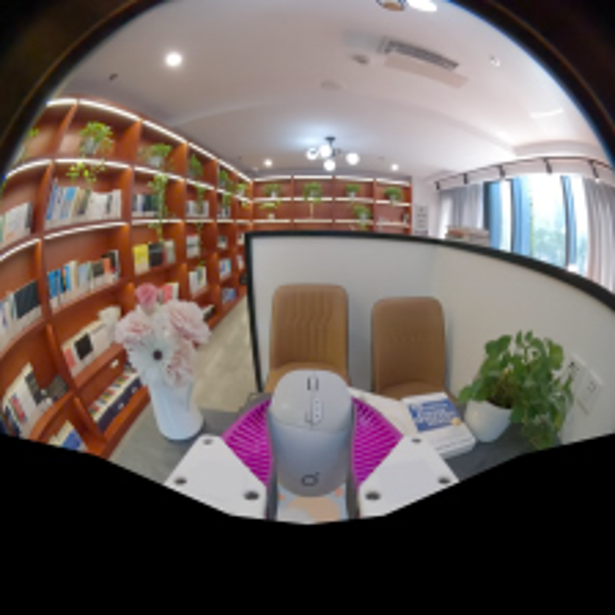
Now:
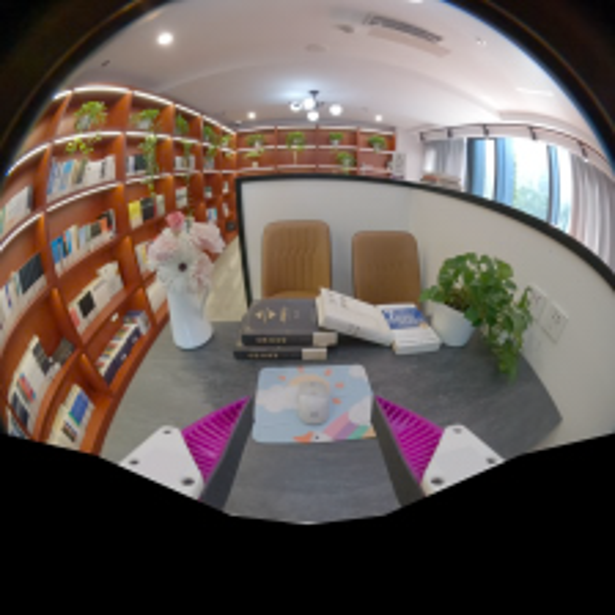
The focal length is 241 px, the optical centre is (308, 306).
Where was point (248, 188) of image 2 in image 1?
[259, 244]
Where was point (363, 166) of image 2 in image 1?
[380, 219]
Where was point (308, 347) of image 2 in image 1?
hidden
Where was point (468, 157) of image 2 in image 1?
[484, 204]
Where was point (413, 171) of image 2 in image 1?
[432, 224]
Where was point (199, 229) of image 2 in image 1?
[178, 310]
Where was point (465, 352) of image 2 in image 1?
[499, 447]
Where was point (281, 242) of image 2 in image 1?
[293, 308]
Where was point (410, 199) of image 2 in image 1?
[433, 257]
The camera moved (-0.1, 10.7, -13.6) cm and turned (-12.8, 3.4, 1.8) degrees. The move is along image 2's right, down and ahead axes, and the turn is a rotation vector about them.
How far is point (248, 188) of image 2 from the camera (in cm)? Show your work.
Same point in image 1: (259, 244)
Lens distortion: too large to triangulate
Depth ≈ 134.6 cm
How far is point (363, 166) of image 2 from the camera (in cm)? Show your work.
Same point in image 1: (380, 219)
Lens distortion: too large to triangulate
Depth ≈ 398.9 cm
